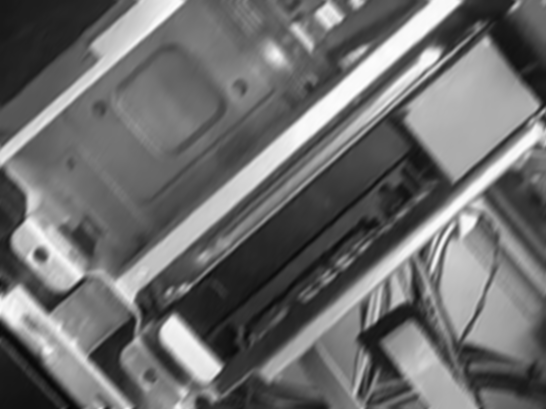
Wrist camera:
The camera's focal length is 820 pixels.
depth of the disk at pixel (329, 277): 19.3 cm
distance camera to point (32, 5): 15.5 cm
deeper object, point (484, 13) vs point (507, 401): Point (507, 401)
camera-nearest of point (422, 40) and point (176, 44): Point (422, 40)
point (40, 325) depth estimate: 16.3 cm
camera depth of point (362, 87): 19.0 cm
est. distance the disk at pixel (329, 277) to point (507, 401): 18.9 cm
